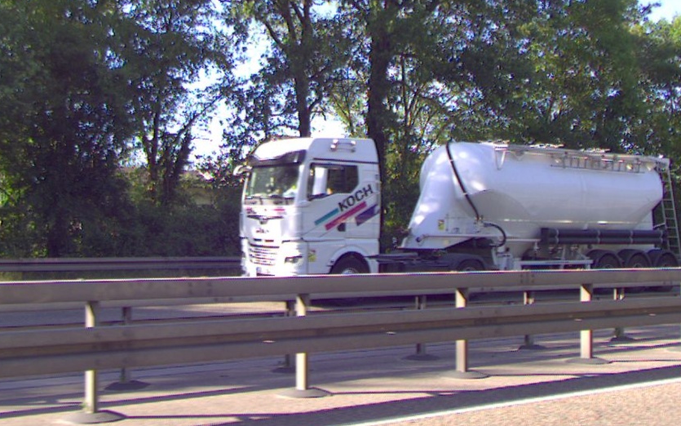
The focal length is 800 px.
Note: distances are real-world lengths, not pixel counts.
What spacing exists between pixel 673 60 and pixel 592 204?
21528 millimetres

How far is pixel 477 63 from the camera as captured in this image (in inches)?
1086

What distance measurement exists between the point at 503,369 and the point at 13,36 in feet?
57.0

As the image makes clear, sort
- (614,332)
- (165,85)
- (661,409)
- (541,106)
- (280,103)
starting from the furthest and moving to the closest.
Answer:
(541,106), (280,103), (165,85), (614,332), (661,409)

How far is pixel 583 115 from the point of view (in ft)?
133

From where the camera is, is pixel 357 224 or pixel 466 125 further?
pixel 466 125

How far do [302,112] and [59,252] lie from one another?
489 inches

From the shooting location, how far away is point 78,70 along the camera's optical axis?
2193 cm

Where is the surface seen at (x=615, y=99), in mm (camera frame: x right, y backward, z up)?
(12306, -38405, 4926)

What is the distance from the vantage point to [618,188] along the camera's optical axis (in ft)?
75.8

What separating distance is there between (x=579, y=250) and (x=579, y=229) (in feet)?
3.40

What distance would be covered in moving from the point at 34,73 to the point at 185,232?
252 inches

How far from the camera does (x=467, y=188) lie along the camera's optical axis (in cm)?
2094

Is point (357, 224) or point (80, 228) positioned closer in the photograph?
point (357, 224)

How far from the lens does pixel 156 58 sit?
25242 millimetres

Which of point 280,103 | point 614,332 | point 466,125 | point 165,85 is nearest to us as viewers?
point 614,332

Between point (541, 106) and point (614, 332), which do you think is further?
point (541, 106)

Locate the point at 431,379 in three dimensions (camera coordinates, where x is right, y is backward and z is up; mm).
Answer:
(833, -7770, -1517)

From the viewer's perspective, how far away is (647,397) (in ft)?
23.3

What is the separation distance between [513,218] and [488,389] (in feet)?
46.6

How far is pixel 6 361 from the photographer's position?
17.5 ft

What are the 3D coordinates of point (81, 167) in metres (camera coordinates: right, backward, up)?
(-7.50, -22.54, 1.27)

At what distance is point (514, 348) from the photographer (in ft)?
34.5
